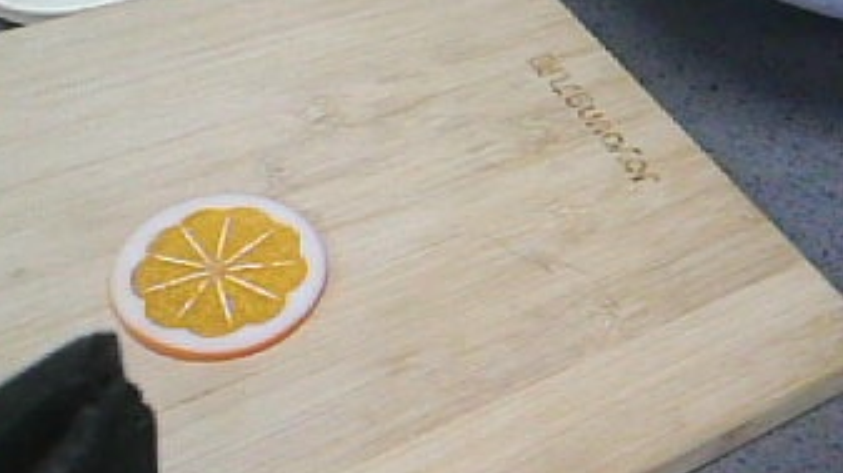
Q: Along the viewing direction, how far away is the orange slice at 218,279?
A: Around 33.6 centimeters
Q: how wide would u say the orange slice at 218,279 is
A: Around 5.6 centimeters
